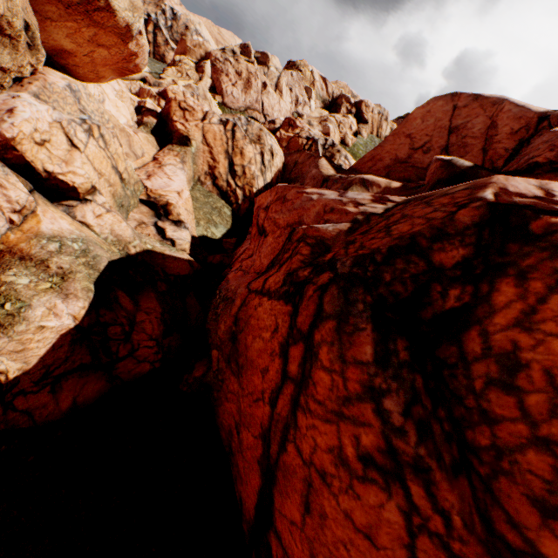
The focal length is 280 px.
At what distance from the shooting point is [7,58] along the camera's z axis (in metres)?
11.1

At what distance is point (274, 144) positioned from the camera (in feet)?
94.3

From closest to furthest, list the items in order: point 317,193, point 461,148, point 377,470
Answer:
1. point 377,470
2. point 317,193
3. point 461,148

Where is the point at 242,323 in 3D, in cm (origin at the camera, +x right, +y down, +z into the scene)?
(-125, 152, 960)

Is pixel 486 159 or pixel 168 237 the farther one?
pixel 486 159

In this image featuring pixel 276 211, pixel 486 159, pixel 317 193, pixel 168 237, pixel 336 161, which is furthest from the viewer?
pixel 336 161

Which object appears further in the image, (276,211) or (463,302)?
(276,211)

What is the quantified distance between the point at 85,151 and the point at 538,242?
16.2 metres

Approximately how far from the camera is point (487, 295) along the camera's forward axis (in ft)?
17.3

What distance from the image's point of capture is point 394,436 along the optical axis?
486 cm

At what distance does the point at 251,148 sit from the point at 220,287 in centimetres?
1850

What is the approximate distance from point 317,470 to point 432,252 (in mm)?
5165

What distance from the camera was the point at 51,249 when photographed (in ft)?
34.3

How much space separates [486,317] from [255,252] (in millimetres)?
8984

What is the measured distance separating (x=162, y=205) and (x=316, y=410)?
1632 centimetres

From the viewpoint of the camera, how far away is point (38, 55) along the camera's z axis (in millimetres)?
11859

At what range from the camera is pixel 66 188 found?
11.9 meters

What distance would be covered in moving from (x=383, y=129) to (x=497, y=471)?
224 feet

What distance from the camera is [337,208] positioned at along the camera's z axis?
366 inches

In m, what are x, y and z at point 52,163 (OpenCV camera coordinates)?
(-9.19, -4.69, 11.33)

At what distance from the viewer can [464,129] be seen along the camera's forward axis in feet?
82.8

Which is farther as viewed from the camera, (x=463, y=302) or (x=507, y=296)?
(x=463, y=302)

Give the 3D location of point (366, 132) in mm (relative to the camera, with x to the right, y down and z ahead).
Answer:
(17931, -30063, 57094)
